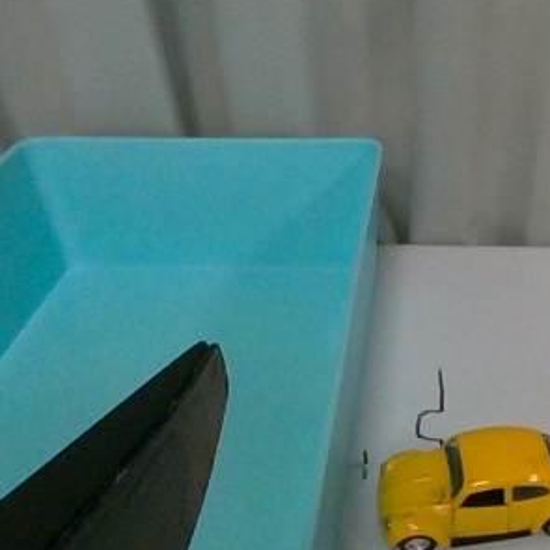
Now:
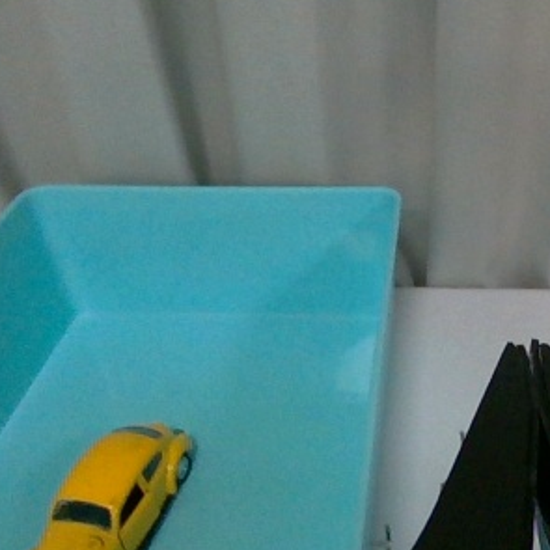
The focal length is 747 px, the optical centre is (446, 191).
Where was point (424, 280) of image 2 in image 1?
[407, 238]
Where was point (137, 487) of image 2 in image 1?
hidden
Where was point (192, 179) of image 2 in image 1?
[183, 133]
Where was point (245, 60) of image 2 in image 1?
[231, 13]
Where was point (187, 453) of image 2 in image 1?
hidden
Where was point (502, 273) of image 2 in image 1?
[482, 230]
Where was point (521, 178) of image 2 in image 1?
[498, 132]
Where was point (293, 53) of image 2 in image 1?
[277, 5]
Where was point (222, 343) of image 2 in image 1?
[209, 294]
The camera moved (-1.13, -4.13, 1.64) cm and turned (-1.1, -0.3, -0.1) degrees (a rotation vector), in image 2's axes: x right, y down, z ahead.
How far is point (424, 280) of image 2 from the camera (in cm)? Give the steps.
In image 1: (407, 238)
Lens distortion: small
Without the rotation = (407, 238) rotated by (1.1, 0.3, 0.1) degrees = (411, 224)
Shift in y = 224 - 280 = -56 px
Pixels from centre = 224 - 191 = 33 px
Depth = (focal length · move down - pixels from centre · move ahead) / shift = (747 · (-4.13) - 33 · 1.64) / (-56) = (-3085.11 - 54.12) / (-56) = -3139.23 / (-56) = 56.1 cm
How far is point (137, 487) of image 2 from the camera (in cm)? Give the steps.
In image 1: hidden, so can't triangulate
Estimated depth ≈ 36.1 cm
